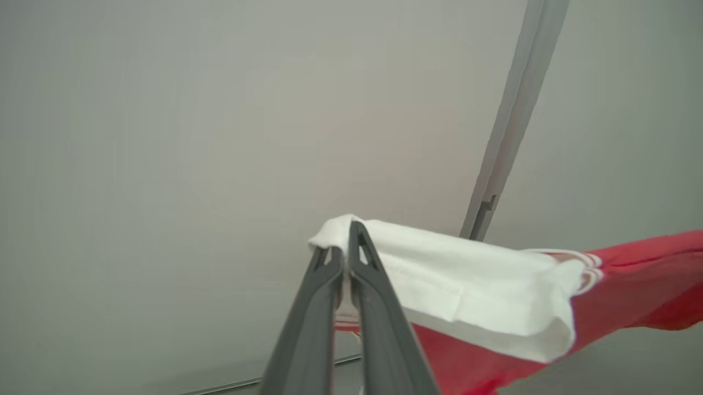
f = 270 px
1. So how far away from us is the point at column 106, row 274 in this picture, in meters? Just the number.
0.374
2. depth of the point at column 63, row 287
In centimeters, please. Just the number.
36.8
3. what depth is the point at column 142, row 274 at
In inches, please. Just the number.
15.3
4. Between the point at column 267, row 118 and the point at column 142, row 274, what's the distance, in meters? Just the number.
0.298
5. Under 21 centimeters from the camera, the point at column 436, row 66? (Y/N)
N
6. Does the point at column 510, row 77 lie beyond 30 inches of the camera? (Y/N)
N
